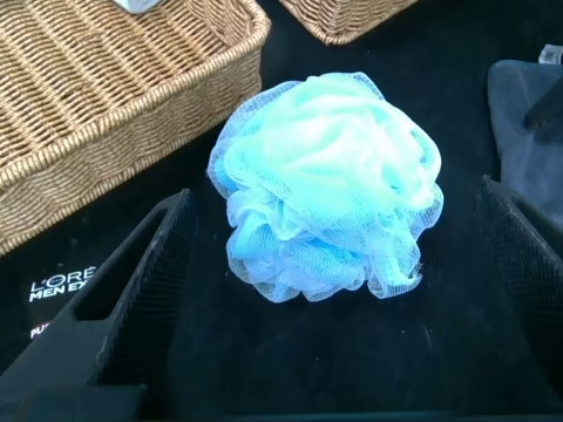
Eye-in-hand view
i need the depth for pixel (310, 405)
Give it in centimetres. 23.7 cm
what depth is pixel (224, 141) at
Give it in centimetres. 22.8 cm
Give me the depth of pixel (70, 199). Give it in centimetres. 25.8 cm
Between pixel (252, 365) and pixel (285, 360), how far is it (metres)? 0.021 m
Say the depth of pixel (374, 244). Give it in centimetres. 19.7 cm
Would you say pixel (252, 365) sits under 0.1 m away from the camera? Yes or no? no
